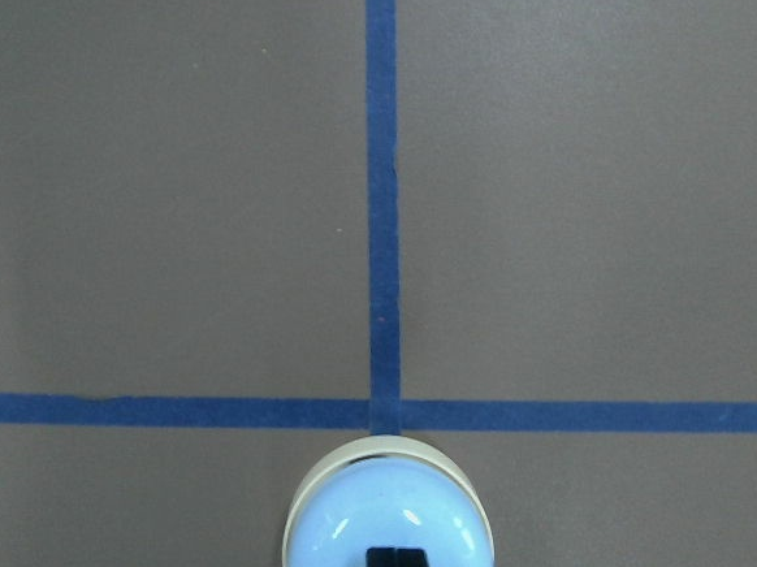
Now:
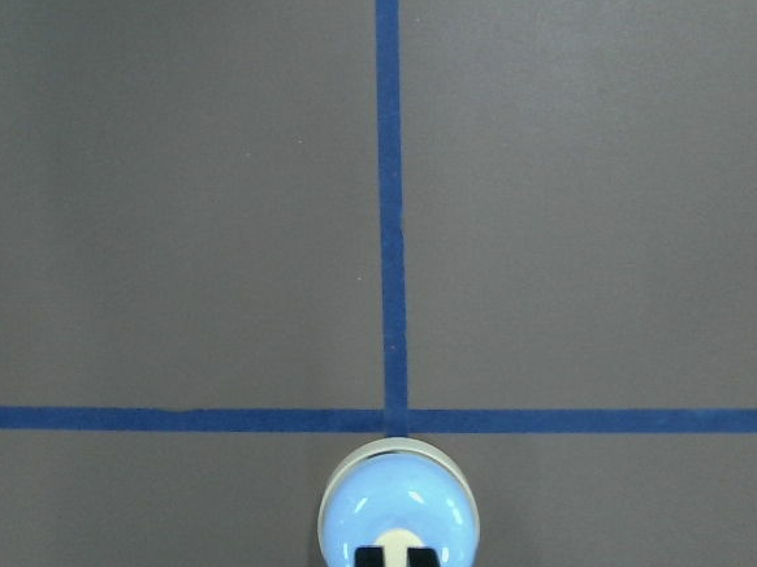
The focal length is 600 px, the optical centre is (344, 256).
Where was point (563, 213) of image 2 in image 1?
[602, 150]
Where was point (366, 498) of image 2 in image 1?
[347, 519]
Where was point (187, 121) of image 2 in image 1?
[119, 23]
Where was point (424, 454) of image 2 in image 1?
[422, 458]
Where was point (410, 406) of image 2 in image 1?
[403, 395]
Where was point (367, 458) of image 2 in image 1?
[348, 463]
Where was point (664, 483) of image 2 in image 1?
[723, 494]
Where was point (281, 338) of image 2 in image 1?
[237, 306]
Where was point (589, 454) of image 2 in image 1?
[631, 457]
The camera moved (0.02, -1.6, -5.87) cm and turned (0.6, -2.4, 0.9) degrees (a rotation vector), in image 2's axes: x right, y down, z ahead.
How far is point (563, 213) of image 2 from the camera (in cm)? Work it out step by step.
Match in image 1: (602, 150)
Lens distortion: small
With the camera's turn undone = (602, 150) rotated by (-0.6, 2.4, -0.9) degrees = (630, 150)
Parallax in x = 630 - 563 = 67 px
Pixels from centre = 630 - 344 = 286 px
Depth = (focal length * move right - pixels from centre * move ahead) / parallax = (600 * 0.02 - 286 * (-5.87)) / 67 = (12 - (-1678.82)) / 67 = 1690.82 / 67 = 25.2 cm
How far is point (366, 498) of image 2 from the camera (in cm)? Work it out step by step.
Match in image 1: (347, 519)
Lens distortion: small
With the camera's turn undone = (347, 519) rotated by (-0.6, 2.4, -0.9) degrees = (376, 527)
Parallax in y = 527 - 498 = 29 px
Pixels from centre = 527 - 256 = 271 px
Depth = (focal length * move down - pixels from centre * move ahead) / parallax = (600 * (-1.6) - 271 * (-5.87)) / 29 = (-960 - (-1590.77)) / 29 = 630.77 / 29 = 21.8 cm
